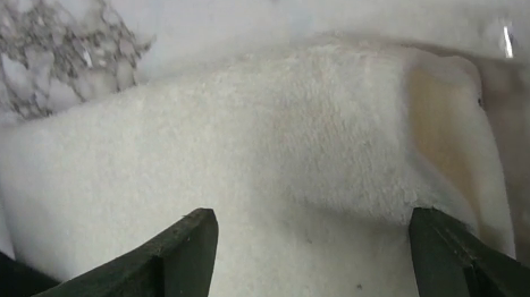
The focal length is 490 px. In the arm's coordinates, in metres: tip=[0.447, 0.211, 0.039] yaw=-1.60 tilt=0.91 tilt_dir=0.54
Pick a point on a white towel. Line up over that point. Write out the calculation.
White towel: pixel (322, 135)
Going straight down, the gripper lands at: (357, 201)
Error right in the picture ≈ -0.013 m
Error up in the picture ≈ 0.023 m
Picture right, in the arm's axes = (cos(yaw), sin(yaw)) = (cos(-1.60), sin(-1.60)) = (-0.029, -1.000)
Picture up, in the arm's axes = (-sin(yaw), cos(yaw)) = (1.000, -0.029)
Move = error right * picture right + error up * picture up = -0.013 * (-0.029, -1.000) + 0.023 * (1.000, -0.029) = (0.023, 0.012) m
New position = tip + move = (0.447, 0.211) + (0.023, 0.012) = (0.470, 0.223) m
Length of the move = sqrt(0.023^2 + 0.012^2) = 0.026 m
Already lined up (within 0.02 m)? 0.026 >= 0.02, so no
